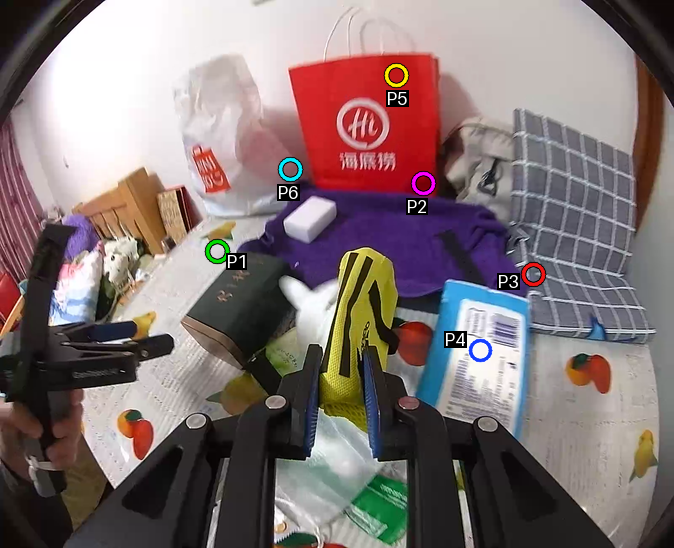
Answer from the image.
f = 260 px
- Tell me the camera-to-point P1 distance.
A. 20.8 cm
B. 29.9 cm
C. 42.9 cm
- C.
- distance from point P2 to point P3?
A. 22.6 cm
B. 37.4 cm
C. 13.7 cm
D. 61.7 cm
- A.
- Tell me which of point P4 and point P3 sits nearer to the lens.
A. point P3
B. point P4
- B.
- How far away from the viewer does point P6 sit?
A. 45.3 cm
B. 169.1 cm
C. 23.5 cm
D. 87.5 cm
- A.
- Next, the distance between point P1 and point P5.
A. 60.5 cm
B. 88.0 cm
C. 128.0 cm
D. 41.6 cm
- D.
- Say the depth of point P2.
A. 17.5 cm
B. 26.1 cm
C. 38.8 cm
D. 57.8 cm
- C.
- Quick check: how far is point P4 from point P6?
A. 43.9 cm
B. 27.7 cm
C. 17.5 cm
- A.
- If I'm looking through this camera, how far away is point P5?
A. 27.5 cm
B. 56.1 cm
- A.
